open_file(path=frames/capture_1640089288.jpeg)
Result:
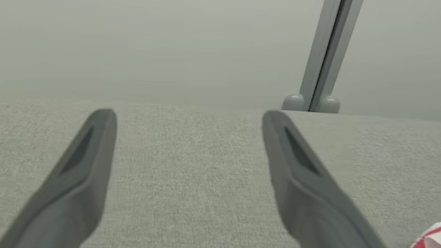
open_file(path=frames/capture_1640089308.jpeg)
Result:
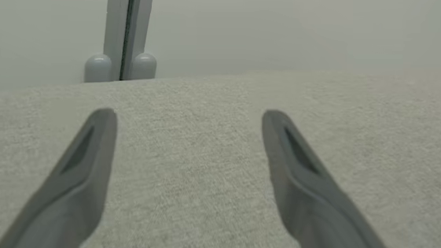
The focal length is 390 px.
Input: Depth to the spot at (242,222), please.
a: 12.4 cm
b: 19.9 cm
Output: b
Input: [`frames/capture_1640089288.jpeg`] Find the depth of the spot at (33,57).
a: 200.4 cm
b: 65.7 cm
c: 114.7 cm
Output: b
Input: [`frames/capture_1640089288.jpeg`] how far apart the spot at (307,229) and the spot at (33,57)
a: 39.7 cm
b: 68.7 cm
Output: b
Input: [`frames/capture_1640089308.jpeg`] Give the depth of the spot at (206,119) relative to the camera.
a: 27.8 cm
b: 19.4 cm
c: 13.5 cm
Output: a
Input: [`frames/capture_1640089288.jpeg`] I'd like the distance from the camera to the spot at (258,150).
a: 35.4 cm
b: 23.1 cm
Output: a
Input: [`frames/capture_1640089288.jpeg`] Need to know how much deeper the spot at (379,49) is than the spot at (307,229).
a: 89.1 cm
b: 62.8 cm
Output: b
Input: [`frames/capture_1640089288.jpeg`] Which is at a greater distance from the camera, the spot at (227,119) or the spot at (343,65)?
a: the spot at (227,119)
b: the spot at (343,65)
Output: b
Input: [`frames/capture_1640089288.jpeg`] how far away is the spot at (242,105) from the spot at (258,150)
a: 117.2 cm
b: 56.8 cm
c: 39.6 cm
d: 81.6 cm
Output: c
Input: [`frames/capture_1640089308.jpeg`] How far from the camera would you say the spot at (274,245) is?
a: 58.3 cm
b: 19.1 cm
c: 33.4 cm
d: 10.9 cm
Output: b
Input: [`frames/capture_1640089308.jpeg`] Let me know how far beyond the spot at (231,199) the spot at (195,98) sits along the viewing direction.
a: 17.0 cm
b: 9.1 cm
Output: b
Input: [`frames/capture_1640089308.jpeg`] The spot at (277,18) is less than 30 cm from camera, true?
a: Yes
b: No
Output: b
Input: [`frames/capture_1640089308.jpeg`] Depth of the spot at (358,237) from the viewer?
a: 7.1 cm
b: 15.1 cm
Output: a
